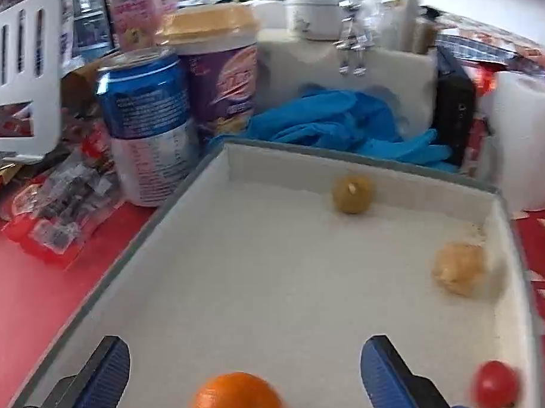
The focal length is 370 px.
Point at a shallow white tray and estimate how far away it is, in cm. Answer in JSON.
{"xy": [512, 256], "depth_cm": 16.6}
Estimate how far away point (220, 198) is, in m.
0.27
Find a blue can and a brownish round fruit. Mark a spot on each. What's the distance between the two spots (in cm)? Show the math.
Blue can: pixel (148, 134), depth: about 22.7 cm
Brownish round fruit: pixel (352, 195), depth: about 23.3 cm
Gap across the image: about 14.0 cm
Depth gap = 23.3 - 22.7 = 0.6 cm
Distance = sqrt(gap across the image^2 + depth gap^2) = sqrt(14.0^2 + 0.6^2) = 14.0 cm
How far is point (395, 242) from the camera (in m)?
0.22
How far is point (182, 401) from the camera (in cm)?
15.4
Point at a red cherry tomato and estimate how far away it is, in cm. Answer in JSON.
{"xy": [496, 385], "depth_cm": 12.4}
